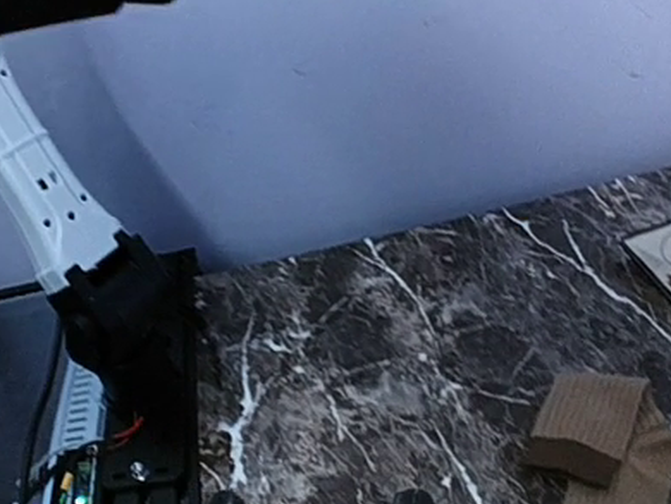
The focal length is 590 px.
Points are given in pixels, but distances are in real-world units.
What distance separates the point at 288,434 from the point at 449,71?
0.41 meters

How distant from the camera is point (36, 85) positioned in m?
0.52

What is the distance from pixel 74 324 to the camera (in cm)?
38.3

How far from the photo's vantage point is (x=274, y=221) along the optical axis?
65.9cm

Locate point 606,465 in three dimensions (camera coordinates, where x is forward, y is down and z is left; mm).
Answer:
(363, 150, -188)

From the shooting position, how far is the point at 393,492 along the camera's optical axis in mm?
388

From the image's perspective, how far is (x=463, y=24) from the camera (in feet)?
1.90

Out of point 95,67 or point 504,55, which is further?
point 504,55

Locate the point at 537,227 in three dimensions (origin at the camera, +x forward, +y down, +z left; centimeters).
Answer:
(61.3, -2.4, -21.9)

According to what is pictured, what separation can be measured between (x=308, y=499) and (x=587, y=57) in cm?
56.3

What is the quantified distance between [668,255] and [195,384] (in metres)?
0.47

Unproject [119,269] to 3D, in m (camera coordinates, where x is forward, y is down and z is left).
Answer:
(0.393, 0.013, 0.150)

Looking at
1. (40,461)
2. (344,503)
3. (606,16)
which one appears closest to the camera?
(344,503)

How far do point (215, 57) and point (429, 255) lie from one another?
0.960 feet

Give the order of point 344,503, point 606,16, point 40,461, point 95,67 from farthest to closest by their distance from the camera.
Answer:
1. point 606,16
2. point 95,67
3. point 40,461
4. point 344,503

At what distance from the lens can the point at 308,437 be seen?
43.7 cm

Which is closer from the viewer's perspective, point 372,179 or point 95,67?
point 95,67

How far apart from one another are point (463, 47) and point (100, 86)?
379mm

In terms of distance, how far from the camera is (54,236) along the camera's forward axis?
1.196ft

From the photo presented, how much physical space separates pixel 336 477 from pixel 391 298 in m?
0.20

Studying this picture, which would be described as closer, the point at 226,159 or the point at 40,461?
the point at 40,461

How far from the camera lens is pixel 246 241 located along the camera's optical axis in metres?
0.67

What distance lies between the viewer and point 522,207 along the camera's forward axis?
2.133 feet
